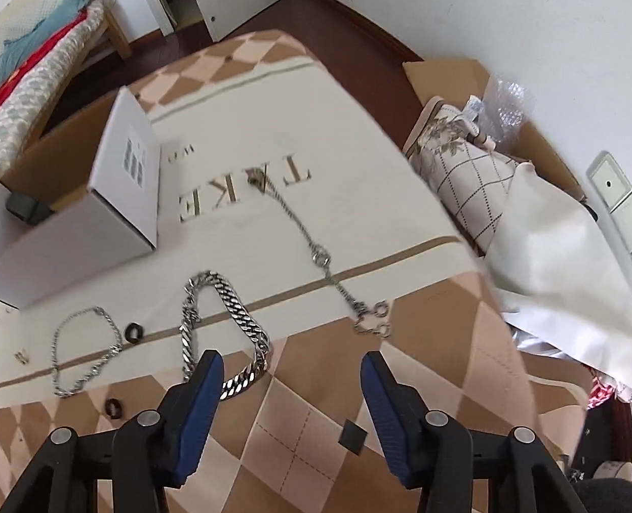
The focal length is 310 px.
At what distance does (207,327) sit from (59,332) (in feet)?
0.452

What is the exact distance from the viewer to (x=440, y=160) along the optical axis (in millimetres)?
519

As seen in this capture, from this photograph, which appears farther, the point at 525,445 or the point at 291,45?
the point at 291,45

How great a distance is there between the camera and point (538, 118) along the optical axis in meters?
0.521

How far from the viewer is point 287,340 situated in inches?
6.38

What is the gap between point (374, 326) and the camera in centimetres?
16.1

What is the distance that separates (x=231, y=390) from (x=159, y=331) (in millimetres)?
60

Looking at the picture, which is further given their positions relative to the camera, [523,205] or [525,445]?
[523,205]

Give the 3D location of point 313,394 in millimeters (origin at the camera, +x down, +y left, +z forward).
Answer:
(70, 0, 148)

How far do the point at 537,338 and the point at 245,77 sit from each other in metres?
0.575

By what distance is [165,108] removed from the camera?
0.910 feet

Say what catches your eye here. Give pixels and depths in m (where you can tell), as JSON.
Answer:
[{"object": "curb chain", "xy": [226, 326]}, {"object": "box", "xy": [91, 238], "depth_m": 0.160}]

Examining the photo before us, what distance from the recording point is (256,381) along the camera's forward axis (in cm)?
15.4

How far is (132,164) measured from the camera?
183 millimetres

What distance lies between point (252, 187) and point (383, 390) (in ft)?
0.536

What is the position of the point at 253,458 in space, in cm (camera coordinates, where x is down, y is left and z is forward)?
(10.4, 3.1, 13.5)

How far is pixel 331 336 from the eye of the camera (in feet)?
0.527

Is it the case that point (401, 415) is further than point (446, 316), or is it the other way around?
point (446, 316)
